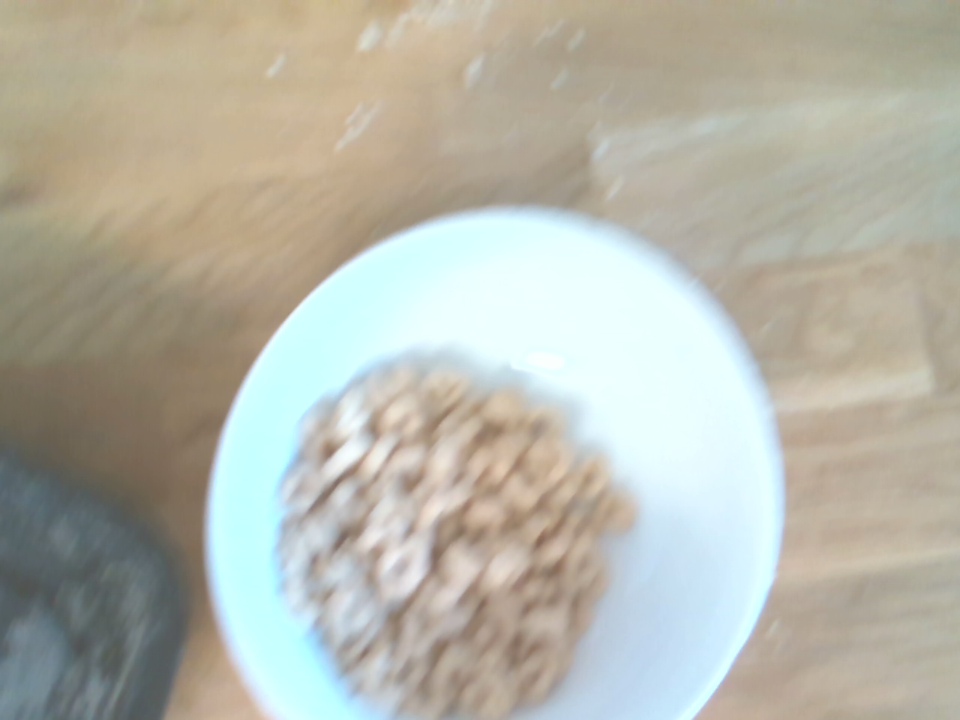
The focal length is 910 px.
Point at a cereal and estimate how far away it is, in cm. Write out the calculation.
Location: (441, 561)
Edge pixels: (283, 478), (595, 611)
Size in the image = √((595 − 283)² + (611 − 478)²) = 339 px
Actual size ≈ 10.4 cm
Distance from the camera = focal length × actual size ÷ size in the image = 910 × 10.4 ÷ 339 = 27.9 cm
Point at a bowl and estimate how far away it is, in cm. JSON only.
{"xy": [551, 296], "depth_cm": 28.6}
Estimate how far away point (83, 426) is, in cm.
29.2
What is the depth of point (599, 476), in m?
0.286
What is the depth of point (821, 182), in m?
0.299
